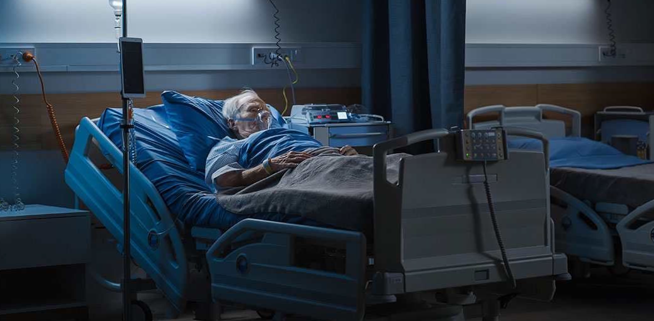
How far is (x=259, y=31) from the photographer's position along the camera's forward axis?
465 cm

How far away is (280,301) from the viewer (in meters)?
2.59

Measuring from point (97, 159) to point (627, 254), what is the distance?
8.64 feet

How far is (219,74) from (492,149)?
7.57 feet

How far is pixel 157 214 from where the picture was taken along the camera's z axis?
11.0ft

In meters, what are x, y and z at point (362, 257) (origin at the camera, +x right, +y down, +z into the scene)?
(0.10, 0.28, 2.36)

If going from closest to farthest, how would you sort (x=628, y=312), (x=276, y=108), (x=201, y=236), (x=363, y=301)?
(x=363, y=301), (x=201, y=236), (x=628, y=312), (x=276, y=108)

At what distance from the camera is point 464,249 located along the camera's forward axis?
2539 millimetres

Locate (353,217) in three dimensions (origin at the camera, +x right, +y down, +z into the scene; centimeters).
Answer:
(8, 17, 245)

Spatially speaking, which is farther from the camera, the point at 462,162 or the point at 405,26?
the point at 405,26

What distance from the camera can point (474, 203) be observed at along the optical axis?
255 cm

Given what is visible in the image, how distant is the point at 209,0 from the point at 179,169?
4.54 ft

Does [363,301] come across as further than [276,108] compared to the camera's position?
No

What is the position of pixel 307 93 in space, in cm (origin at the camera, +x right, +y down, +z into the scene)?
(-12, -40, 478)

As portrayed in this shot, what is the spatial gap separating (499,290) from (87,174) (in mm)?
1925

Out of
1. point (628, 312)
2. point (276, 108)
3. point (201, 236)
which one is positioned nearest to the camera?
point (201, 236)

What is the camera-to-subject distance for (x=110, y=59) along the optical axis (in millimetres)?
4181

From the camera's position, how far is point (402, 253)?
7.86 ft

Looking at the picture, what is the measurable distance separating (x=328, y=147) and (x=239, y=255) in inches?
26.9

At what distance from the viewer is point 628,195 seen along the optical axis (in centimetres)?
392

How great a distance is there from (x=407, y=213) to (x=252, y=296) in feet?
2.04

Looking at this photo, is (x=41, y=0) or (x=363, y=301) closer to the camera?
(x=363, y=301)

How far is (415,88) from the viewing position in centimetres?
459
